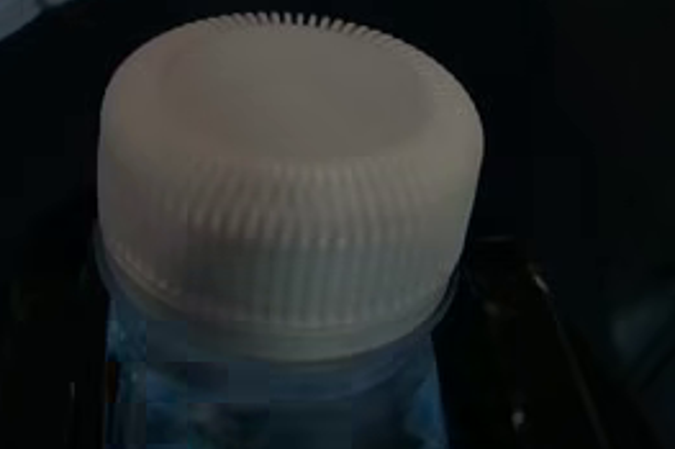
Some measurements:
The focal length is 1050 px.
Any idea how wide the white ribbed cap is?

1.0 inches

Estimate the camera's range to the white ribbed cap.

2.6 inches

